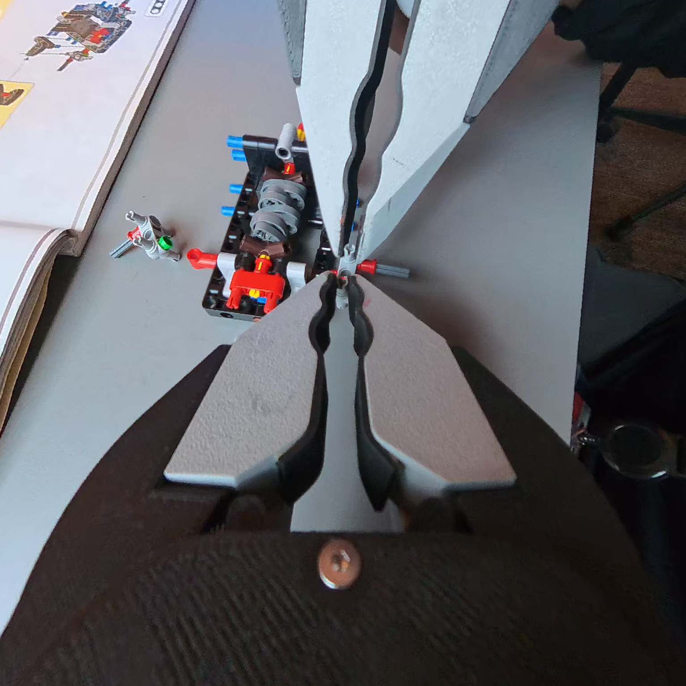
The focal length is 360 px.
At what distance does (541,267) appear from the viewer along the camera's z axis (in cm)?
18.2

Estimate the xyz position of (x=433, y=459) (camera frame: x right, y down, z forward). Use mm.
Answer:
(17, 21, 70)

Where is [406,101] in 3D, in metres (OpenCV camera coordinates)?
(0.021, -0.080, 0.112)

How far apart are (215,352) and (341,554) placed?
5.8 centimetres

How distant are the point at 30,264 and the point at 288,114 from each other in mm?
166

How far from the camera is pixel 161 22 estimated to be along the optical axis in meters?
0.245

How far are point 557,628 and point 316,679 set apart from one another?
2.9cm

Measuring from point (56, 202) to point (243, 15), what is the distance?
0.199 meters

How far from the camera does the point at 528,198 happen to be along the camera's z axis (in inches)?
7.67

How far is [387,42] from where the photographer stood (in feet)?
0.376

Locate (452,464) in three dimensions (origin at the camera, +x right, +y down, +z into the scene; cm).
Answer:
(2.0, 2.2, 6.9)

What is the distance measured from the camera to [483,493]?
2.57 inches

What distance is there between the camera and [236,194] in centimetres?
20.0

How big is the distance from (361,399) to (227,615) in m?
0.044

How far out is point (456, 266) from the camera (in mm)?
183

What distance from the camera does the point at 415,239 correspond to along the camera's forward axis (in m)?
0.189

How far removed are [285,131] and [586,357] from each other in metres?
0.262

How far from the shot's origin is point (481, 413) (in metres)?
0.078
